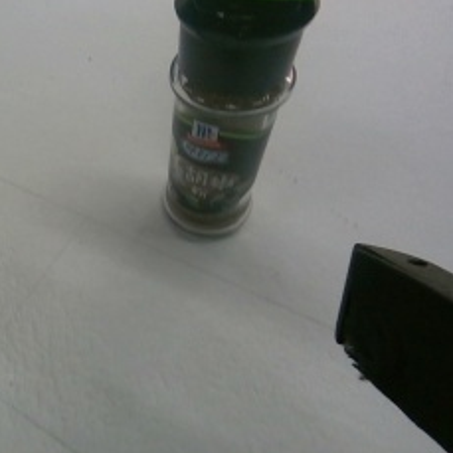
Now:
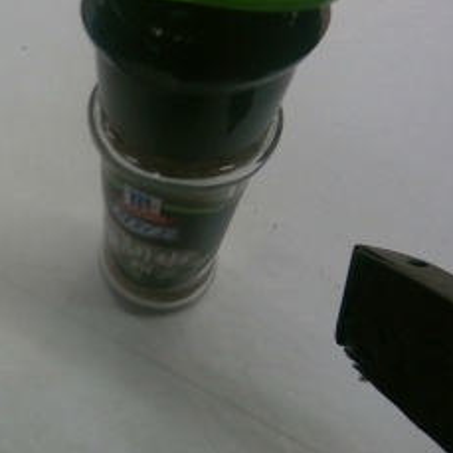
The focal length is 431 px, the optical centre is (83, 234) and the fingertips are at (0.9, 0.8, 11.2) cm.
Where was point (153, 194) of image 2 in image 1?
[213, 123]
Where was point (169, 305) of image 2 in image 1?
[216, 232]
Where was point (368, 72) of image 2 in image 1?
[368, 69]
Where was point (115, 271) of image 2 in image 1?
[176, 205]
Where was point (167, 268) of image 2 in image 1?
[218, 191]
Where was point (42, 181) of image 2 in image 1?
[113, 151]
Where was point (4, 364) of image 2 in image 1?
[94, 275]
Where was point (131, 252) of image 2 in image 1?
[193, 179]
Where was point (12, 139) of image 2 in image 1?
[86, 123]
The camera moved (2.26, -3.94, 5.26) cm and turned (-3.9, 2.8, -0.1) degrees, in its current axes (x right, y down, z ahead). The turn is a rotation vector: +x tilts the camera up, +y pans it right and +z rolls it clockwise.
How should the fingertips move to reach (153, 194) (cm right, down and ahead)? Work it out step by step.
Match in image 1: (213, 123)
Lens distortion: small
With the camera's turn undone = (213, 123) rotated by (3.9, -2.8, 0.1) degrees = (193, 93)
Shift in y = 93 - 194 = -101 px
Pixels from centre = 93 - 234 = -141 px
Depth = (focal length × move down - pixels from centre × move ahead) / shift = (431 × (-3.94) - (-141) × 5.26) / (-101) = (-1698.14 - (-741.66)) / (-101) = -956.48 / (-101) = 9.5 cm
Right of the camera = (x - centre x) × depth / focal length = (153 - 83) × 9.5 / 431 = 1.5 cm
Down from the camera = (y - centre y) × depth / focal length = (194 - 234) × 9.5 / 431 = -0.9 cm
From the fingertips = (right, down, depth) - fingertips = (1.5, -0.9, 9.5) - (0.9, 0.8, 11.2) = (0.6, -1.7, -1.7) cm
Would the fingertips close on that exact spot? no
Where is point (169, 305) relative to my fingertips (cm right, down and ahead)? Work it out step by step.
Match in image 1: (216, 232)
Lens distortion: small
With the camera's turn undone = (216, 232) rotated by (3.9, -2.8, 0.1) degrees = (194, 203)
Shift in y = 203 - 305 = -102 px
Pixels from centre = 203 - 234 = -31 px
Depth = (focal length × move down - pixels from centre × move ahead) / shift = (431 × (-3.94) - (-31) × 5.26) / (-102) = (-1698.14 - (-163.06)) / (-102) = -1535.08 / (-102) = 15.0 cm
Right of the camera = (x - centre x) × depth / focal length = (169 - 83) × 15.0 / 431 = 3.0 cm
Down from the camera = (y - centre y) × depth / focal length = (305 - 234) × 15.0 / 431 = 2.5 cm
From the fingertips = (right, down, depth) - fingertips = (3.0, 2.5, 15.0) - (0.9, 0.8, 11.2) = (2.1, 1.7, 3.8) cm
Would the fingertips close on that exact spot? no
